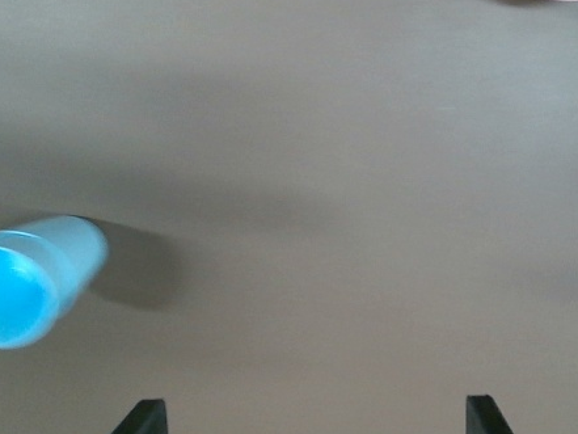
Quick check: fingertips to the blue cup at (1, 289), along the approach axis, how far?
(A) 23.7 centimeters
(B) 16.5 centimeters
A
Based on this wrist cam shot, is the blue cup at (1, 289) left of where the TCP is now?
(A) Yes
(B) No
A
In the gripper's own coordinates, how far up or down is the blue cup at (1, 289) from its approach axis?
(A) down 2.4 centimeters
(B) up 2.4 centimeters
A
